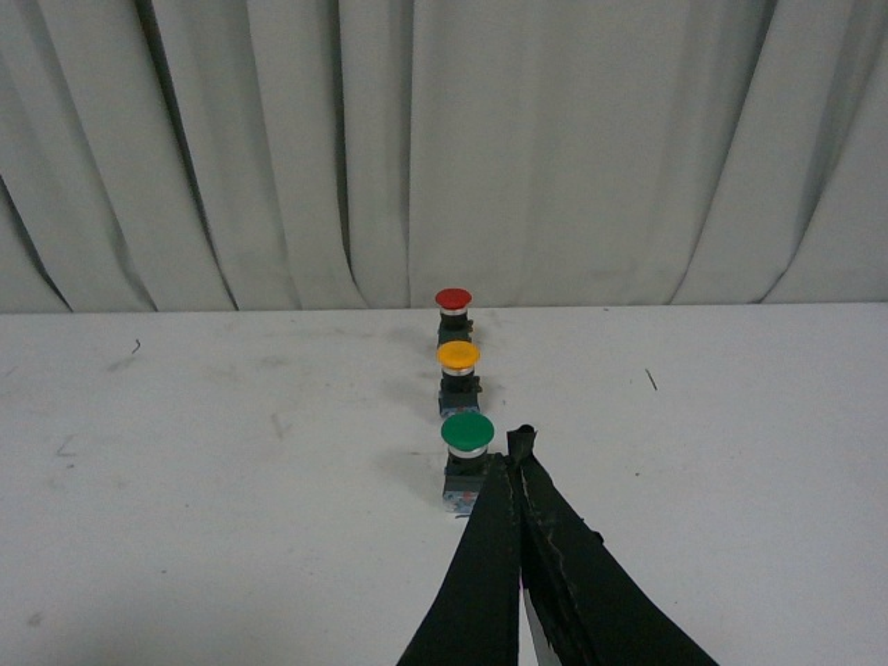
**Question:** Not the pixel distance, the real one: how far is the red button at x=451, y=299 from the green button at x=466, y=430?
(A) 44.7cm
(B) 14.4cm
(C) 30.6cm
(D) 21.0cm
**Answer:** D

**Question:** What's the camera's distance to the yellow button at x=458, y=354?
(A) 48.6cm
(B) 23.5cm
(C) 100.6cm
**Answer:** A

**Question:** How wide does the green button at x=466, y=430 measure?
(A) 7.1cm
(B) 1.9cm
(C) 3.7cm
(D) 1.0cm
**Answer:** C

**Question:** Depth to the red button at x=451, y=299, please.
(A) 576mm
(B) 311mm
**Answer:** A

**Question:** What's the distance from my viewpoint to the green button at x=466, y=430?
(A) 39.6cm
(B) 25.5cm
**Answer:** A

